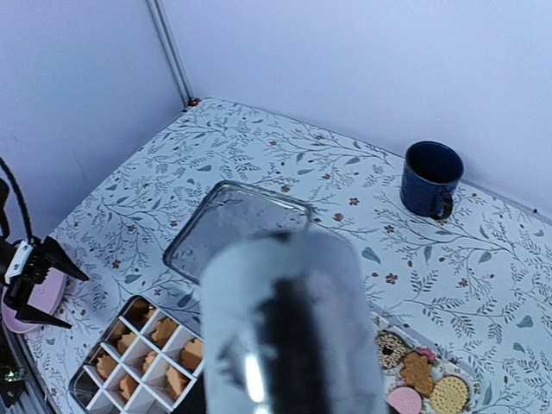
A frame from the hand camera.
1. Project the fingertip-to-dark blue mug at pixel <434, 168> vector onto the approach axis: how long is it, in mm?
338 mm.
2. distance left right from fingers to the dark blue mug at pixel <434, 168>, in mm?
248 mm to the right.
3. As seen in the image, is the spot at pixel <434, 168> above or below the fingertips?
Above.
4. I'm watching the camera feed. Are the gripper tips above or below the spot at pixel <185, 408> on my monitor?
Above.
